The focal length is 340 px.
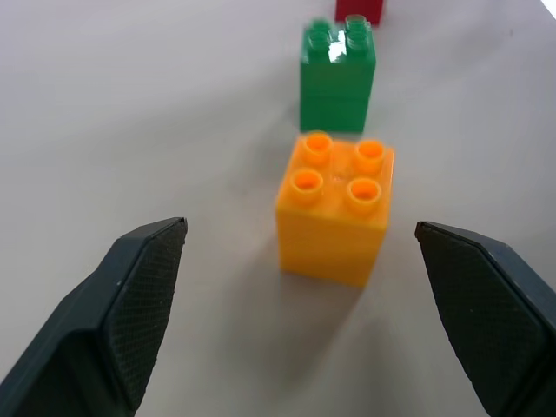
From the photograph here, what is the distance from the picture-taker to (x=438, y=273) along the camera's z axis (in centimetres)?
9.0

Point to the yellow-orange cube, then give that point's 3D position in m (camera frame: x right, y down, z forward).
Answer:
(334, 207), at (0.017, -0.001, 0.105)

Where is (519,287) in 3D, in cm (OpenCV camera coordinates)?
(4.5, 1.4, 6.2)

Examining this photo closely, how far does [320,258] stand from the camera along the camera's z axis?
0.117 metres

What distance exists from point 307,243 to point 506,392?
0.064 meters

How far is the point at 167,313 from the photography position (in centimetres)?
8.4

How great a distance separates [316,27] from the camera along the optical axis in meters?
0.164

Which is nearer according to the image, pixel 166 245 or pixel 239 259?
pixel 166 245

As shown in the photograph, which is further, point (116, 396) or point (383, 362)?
point (383, 362)

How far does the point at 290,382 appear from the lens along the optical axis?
10.5 centimetres

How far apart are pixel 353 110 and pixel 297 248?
0.087 meters

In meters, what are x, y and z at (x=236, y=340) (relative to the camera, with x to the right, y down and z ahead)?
(-0.014, 0.044, 0.113)

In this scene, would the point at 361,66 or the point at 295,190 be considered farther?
the point at 361,66

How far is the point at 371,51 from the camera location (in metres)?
0.155

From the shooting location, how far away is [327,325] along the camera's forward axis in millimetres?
116

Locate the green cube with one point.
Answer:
[337, 77]

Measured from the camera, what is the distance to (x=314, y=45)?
156 millimetres

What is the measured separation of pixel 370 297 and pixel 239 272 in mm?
49

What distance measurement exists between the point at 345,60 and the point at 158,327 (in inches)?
5.26
